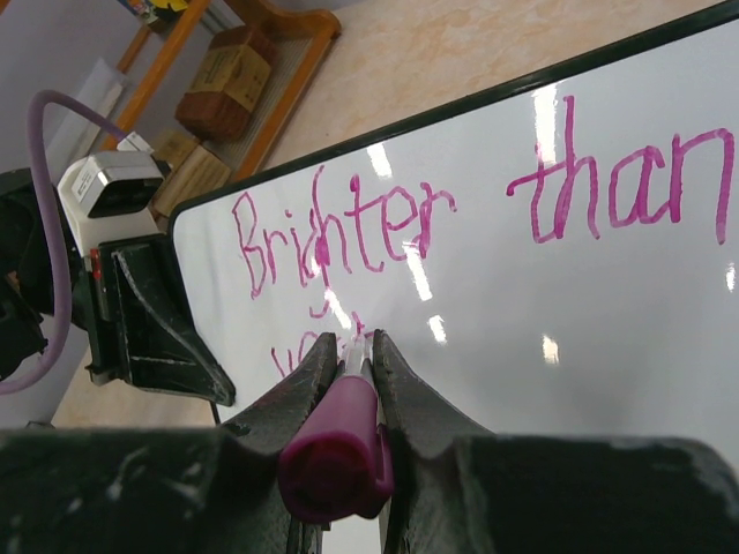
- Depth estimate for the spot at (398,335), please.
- 20.7 centimetres.
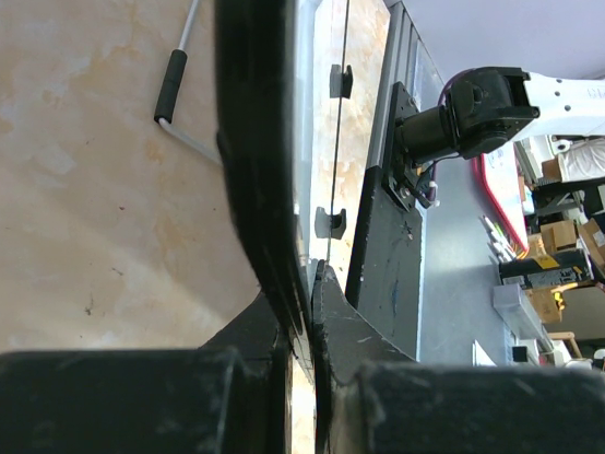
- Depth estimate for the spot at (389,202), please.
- 48.2 centimetres.
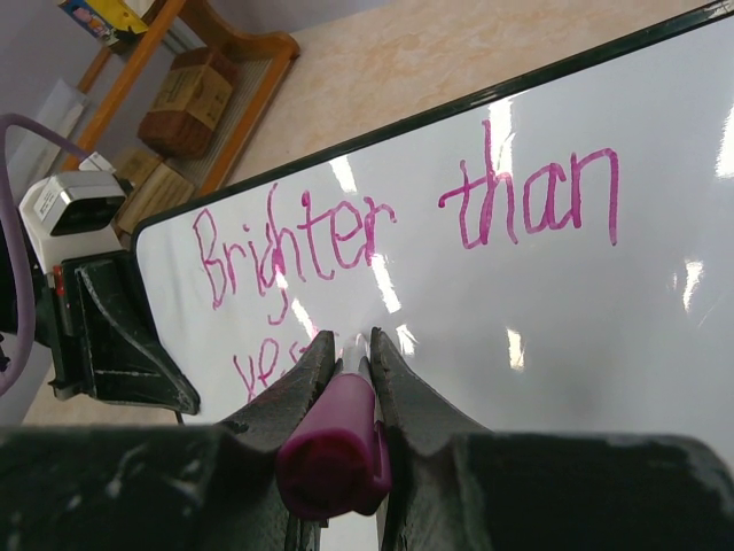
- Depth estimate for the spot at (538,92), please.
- 16.1 centimetres.
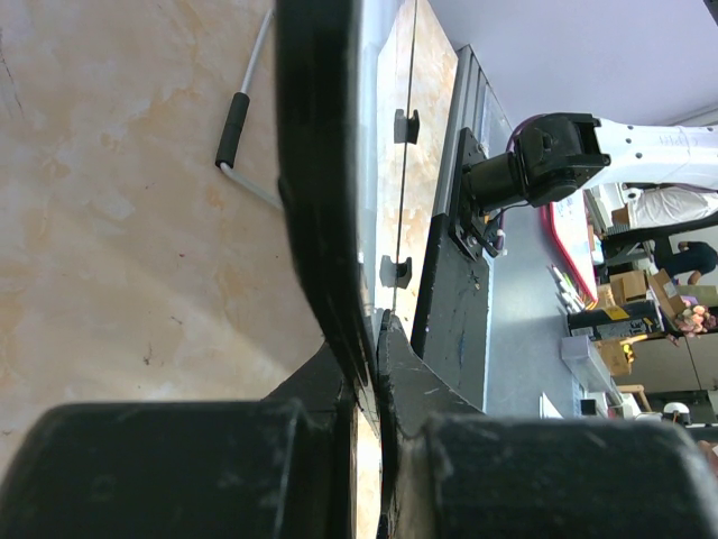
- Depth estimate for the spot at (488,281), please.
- 54.0 centimetres.
